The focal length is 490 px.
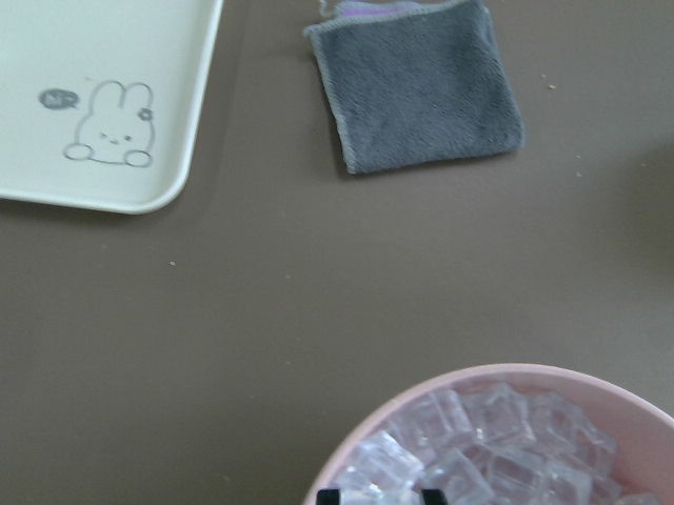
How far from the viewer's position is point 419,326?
306 mm

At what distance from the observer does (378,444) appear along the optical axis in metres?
0.214

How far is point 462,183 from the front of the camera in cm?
33.0

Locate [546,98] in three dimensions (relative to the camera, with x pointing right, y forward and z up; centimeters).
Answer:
(14.8, 34.7, 10.9)

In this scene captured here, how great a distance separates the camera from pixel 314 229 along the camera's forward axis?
0.321 metres

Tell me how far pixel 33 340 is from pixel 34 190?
10.0 centimetres

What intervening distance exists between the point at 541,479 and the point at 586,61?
0.290 metres

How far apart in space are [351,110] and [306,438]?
212mm

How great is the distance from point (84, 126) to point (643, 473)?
1.275 feet

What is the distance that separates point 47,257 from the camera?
1.032 ft

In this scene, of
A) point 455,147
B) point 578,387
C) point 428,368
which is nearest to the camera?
point 578,387

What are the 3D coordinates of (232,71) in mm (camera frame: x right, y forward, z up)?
(-76, 351, 130)

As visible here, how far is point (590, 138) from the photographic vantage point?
340mm

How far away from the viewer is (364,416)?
291 millimetres

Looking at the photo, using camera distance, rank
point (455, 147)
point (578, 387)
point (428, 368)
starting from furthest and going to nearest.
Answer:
point (455, 147) > point (428, 368) > point (578, 387)

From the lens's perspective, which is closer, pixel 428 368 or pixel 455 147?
pixel 428 368

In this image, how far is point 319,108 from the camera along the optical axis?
344 millimetres

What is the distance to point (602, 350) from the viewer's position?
0.302 m

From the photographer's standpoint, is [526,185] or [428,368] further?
[526,185]

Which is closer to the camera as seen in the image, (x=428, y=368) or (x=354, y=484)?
(x=354, y=484)

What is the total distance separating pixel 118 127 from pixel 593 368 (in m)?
0.349

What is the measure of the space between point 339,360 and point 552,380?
13.0 cm

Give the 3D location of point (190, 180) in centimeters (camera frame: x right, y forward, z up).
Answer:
(-10.0, 32.9, 4.8)
